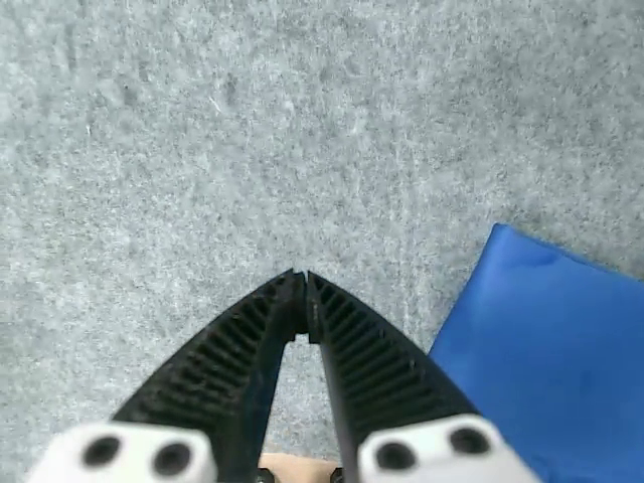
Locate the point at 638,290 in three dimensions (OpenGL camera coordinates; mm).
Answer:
(134, -23, -191)

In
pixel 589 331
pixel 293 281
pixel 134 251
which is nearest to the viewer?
pixel 293 281

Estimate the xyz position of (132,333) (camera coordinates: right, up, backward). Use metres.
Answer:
(-0.104, -0.055, -0.258)

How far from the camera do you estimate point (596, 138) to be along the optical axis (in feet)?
0.70

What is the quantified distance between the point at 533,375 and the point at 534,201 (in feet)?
0.27

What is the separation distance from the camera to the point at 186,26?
0.694 feet

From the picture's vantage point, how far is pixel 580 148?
0.707 feet

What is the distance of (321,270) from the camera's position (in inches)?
9.42

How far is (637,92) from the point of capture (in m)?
0.21

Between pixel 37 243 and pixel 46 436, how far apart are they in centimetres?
12.5

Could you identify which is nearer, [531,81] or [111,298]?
[531,81]

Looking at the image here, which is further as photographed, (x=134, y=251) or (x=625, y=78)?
(x=134, y=251)

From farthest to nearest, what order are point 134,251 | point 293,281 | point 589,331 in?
point 134,251, point 589,331, point 293,281

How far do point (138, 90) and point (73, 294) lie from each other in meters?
0.12

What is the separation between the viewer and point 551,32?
203 millimetres

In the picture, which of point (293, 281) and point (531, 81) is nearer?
point (293, 281)

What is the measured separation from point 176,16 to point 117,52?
0.03 meters

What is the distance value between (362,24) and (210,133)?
3.42 inches

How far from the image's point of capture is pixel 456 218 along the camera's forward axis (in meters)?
0.23

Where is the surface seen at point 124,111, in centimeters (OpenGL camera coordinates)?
(-9.4, 6.0, -22.4)

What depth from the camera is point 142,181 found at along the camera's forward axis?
0.762ft

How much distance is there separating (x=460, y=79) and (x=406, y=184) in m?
0.05

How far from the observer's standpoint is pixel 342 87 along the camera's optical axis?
0.701 ft
